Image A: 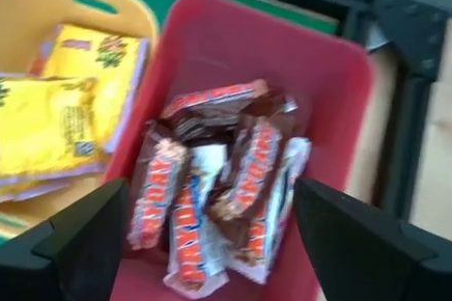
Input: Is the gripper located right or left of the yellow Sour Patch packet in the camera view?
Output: right
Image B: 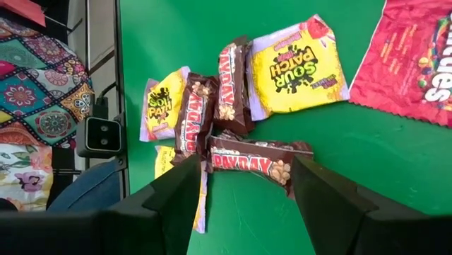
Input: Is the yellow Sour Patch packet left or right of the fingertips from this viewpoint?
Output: right
